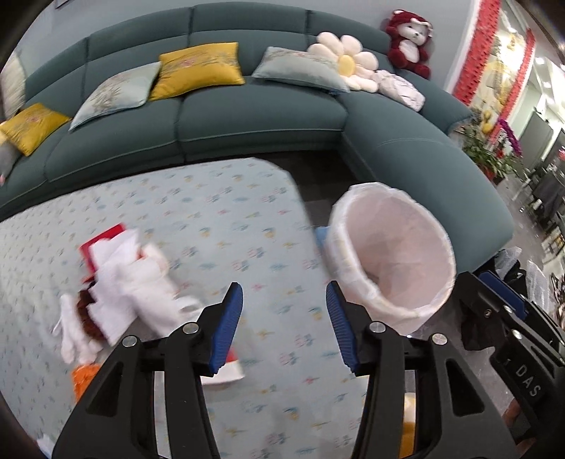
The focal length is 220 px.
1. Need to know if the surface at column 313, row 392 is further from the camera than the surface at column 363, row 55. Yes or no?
no
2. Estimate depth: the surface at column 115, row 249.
20.3 cm
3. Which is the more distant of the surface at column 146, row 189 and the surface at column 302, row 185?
the surface at column 302, row 185
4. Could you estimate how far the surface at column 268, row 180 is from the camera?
39.1 cm
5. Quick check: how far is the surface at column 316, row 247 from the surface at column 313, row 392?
20.0 cm
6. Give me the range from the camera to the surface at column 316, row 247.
31.6 cm
